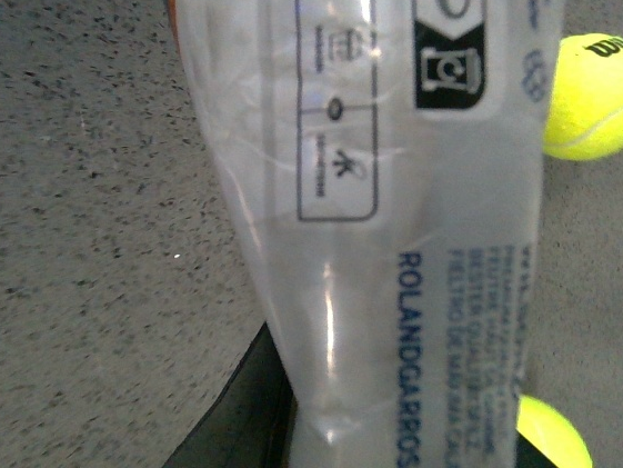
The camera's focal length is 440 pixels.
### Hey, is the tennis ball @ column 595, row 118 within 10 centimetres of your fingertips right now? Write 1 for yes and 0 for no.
0

